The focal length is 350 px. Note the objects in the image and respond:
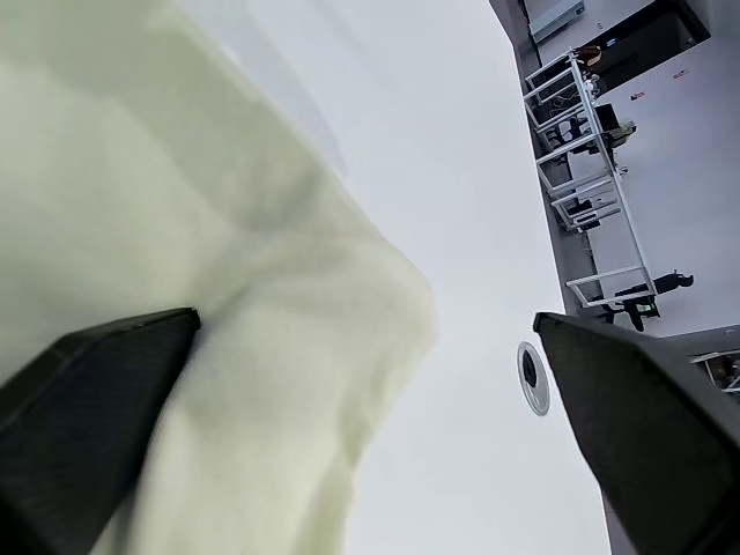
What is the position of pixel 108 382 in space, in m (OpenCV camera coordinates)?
(-0.048, 0.016, 0.065)

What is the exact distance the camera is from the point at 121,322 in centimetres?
7.4

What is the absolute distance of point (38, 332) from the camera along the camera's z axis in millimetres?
77

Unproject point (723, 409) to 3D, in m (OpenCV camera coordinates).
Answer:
(0.052, 0.016, 0.050)

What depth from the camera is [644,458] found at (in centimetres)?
6.0

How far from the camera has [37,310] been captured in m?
0.078

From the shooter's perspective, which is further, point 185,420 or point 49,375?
point 185,420

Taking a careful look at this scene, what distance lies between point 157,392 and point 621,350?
0.302 feet

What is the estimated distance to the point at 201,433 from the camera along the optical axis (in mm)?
79

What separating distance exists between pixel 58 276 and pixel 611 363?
12.1cm

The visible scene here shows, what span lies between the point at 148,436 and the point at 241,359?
0.082 ft

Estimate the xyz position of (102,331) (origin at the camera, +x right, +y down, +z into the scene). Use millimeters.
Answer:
(-50, 6, 66)

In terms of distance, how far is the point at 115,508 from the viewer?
0.069 m

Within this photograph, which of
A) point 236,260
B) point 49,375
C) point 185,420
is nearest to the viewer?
point 49,375

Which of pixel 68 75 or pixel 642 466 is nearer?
pixel 642 466

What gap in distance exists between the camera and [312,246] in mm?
115

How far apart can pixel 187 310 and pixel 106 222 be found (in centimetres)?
3.0

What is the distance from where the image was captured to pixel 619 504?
67mm

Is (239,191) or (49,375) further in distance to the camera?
(239,191)

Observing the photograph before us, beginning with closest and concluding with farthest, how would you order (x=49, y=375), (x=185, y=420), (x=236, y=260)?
(x=49, y=375) < (x=185, y=420) < (x=236, y=260)

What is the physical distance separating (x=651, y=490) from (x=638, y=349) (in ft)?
0.077

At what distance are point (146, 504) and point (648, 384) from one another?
0.097 metres

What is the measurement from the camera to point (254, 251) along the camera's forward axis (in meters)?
0.107
